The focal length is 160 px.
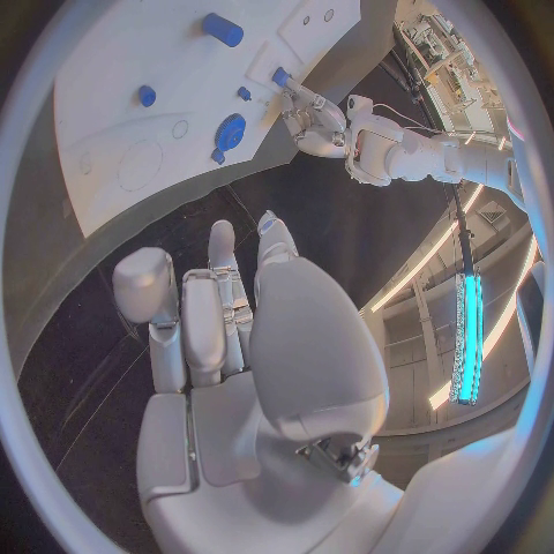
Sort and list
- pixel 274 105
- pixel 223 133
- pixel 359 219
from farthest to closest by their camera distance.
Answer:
1. pixel 359 219
2. pixel 274 105
3. pixel 223 133

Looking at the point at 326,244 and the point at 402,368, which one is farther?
the point at 402,368

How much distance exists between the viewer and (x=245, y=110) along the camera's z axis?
209mm

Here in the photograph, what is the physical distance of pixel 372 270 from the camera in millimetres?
930

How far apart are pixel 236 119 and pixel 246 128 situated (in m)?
0.06

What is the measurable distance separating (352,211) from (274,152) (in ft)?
1.88

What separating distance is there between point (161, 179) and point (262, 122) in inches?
9.09

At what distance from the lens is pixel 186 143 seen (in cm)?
17.6

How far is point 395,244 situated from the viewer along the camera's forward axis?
2.663 feet

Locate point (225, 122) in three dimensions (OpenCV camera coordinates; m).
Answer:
(-0.074, -0.198, 0.198)

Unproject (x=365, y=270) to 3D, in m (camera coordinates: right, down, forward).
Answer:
(0.635, -0.030, 0.943)

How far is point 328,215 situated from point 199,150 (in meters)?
0.80

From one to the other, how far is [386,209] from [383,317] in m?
2.42

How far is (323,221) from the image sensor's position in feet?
2.87

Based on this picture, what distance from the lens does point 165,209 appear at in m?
0.25

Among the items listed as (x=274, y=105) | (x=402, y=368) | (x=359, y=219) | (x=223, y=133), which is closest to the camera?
(x=223, y=133)

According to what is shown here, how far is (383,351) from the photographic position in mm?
2196

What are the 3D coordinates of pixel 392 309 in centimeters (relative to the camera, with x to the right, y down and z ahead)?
(225.4, 50.1, 234.5)

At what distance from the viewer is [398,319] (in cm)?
220.5

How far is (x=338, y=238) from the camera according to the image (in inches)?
35.30

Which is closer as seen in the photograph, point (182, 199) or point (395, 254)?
point (182, 199)

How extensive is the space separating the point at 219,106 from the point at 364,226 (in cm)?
91.5
